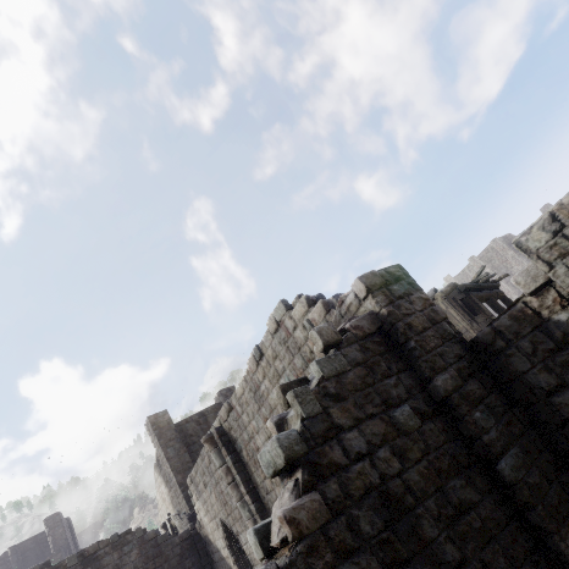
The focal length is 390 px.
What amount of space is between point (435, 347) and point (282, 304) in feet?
13.4

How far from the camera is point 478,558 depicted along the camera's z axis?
4.92 m

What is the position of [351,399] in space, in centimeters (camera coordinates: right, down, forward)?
(100, 178, 587)

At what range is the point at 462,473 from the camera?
5.67 m

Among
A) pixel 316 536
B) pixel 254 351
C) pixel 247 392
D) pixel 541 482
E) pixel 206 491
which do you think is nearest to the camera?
pixel 316 536

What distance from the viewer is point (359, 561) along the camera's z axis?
4.45m

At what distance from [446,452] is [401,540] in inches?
62.3

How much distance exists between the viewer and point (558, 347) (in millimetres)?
6188

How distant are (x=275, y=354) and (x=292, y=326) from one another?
1290 mm

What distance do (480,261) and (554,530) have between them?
67993 millimetres

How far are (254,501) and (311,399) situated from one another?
31.4 ft

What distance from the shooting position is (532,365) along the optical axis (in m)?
6.43

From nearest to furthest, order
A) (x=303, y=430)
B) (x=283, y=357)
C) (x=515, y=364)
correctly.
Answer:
1. (x=303, y=430)
2. (x=515, y=364)
3. (x=283, y=357)

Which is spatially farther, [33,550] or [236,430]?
[33,550]

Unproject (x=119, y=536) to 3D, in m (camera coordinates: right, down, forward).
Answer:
(-8.55, 13.09, 19.35)

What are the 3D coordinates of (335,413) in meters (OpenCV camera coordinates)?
(0.73, 1.91, 5.63)

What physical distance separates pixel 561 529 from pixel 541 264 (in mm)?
3717

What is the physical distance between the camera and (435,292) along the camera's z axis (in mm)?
17234

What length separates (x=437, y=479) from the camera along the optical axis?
5476 mm

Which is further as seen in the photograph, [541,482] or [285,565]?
[541,482]

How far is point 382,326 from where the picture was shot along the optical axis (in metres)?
7.07

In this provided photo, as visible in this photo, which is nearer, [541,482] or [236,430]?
[541,482]

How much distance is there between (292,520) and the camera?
14.7ft
